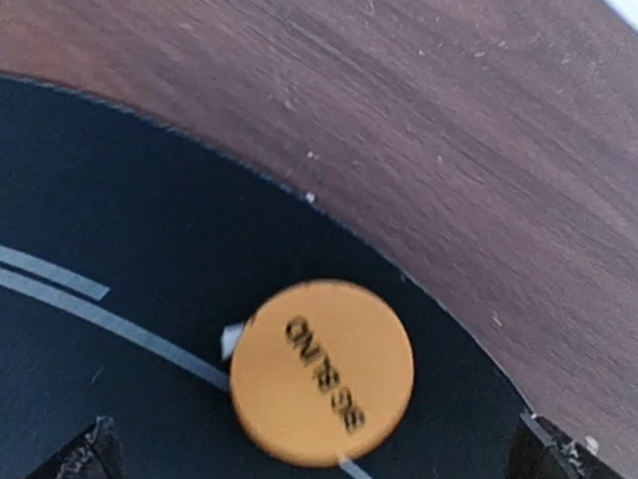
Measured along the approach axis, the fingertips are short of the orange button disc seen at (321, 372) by 3.3 cm.
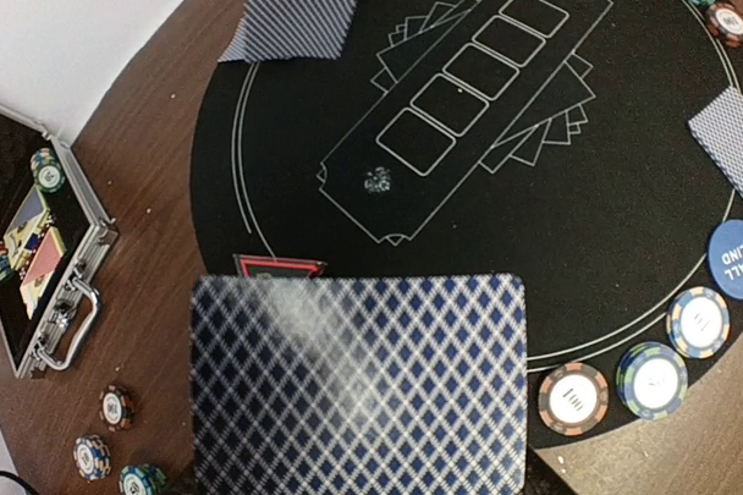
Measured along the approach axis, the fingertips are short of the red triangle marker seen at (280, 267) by 17.4 cm.
